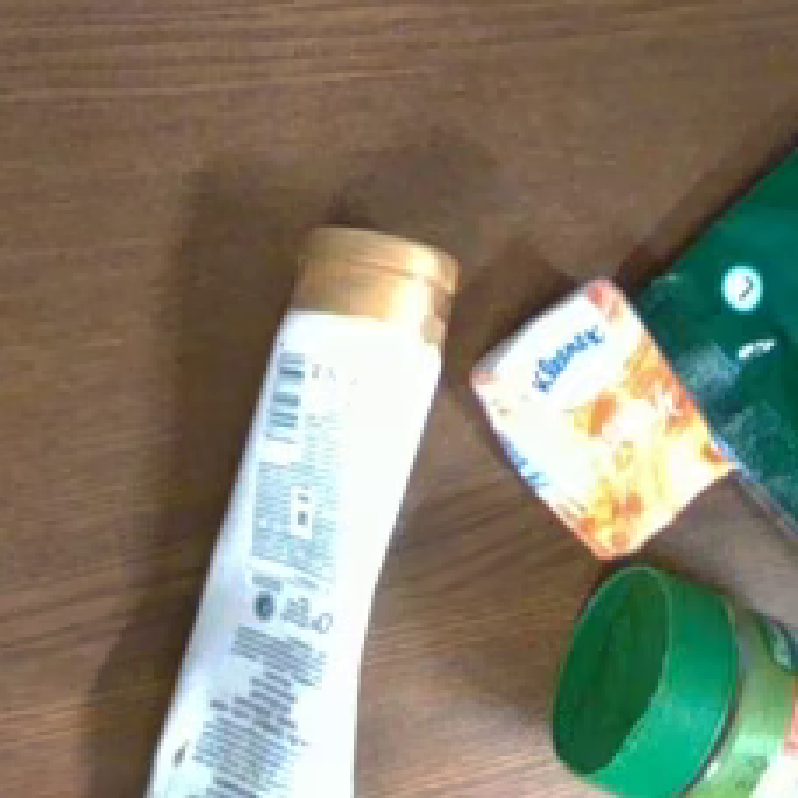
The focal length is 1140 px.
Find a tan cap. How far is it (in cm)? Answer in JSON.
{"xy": [372, 274], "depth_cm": 32.2}
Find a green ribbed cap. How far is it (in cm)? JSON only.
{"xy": [652, 666], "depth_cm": 31.7}
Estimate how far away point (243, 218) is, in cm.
36.0
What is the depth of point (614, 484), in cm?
35.4
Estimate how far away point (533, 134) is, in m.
0.387
